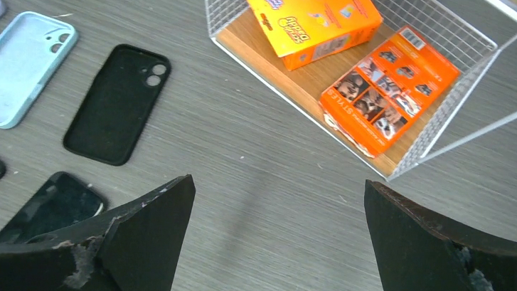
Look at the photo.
teleop here, will the black phone case at pixel <112, 114> fit between the pads at 4 centimetres open? (Y/N)
Answer:
N
What's the depth to the black phone case at pixel <112, 114>? (Unit: centimetres)
Answer:
37
The black phone case at pixel <112, 114> — real length? (Unit: centimetres)
Answer:
15
